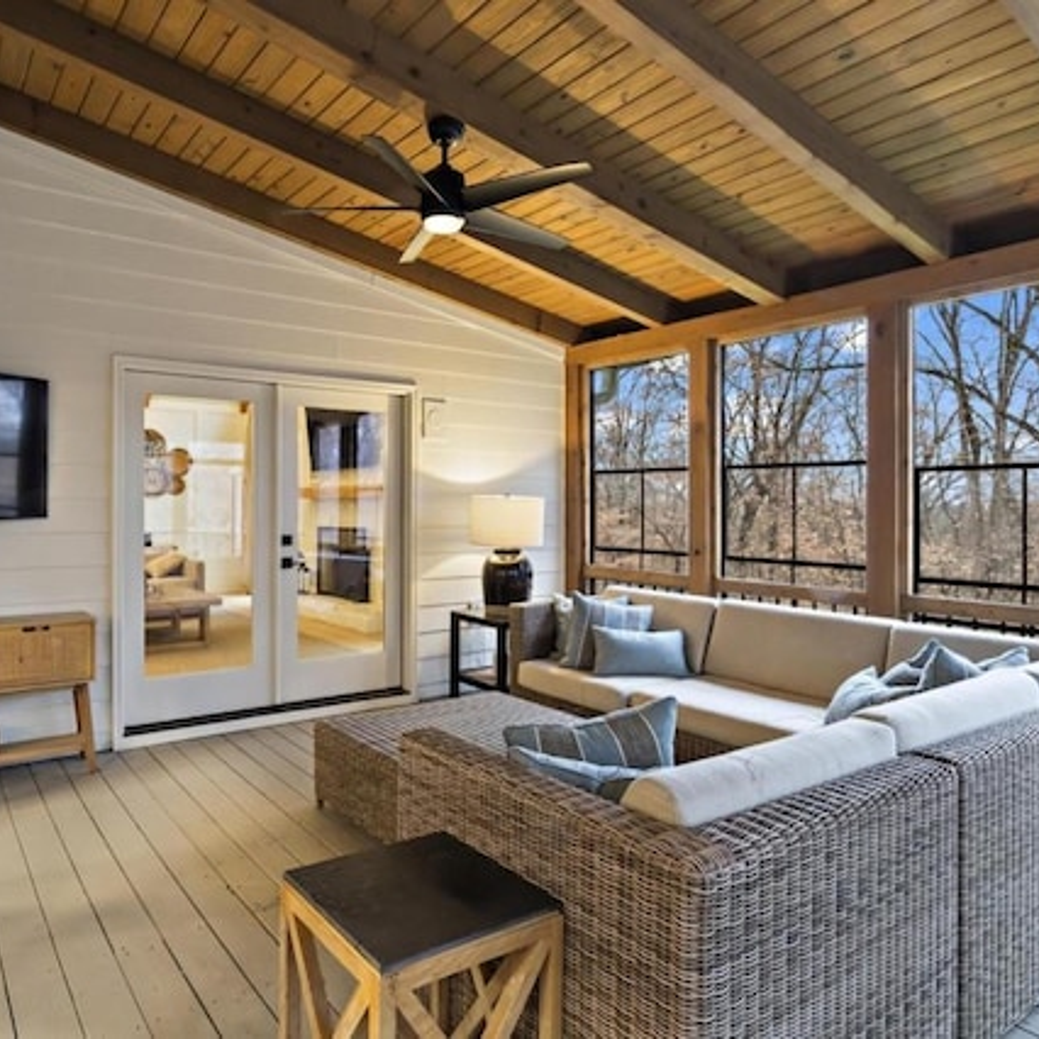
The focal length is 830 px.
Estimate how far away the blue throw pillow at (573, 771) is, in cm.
190.9
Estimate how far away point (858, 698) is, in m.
2.77
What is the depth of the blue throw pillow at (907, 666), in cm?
296.3
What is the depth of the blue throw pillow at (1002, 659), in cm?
297.4
